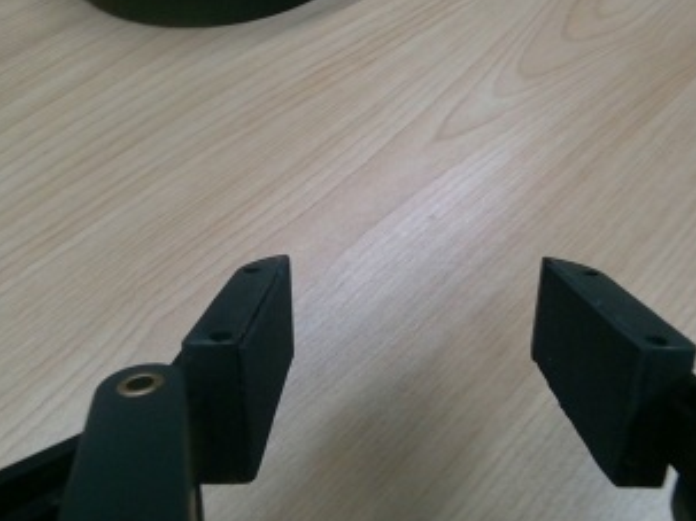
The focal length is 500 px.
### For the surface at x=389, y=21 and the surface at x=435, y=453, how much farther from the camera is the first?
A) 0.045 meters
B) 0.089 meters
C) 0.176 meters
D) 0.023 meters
B)

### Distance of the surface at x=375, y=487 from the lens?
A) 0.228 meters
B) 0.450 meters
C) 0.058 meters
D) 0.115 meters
D)

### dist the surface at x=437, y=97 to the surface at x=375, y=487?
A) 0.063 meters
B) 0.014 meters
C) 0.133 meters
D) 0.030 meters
C)

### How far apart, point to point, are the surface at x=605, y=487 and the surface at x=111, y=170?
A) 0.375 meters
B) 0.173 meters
B)

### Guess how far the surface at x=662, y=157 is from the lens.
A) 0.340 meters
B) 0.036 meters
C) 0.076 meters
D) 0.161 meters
D)

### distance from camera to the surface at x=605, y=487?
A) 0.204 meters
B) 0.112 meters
B)

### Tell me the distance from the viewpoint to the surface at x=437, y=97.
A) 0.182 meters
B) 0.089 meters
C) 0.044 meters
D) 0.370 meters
A)

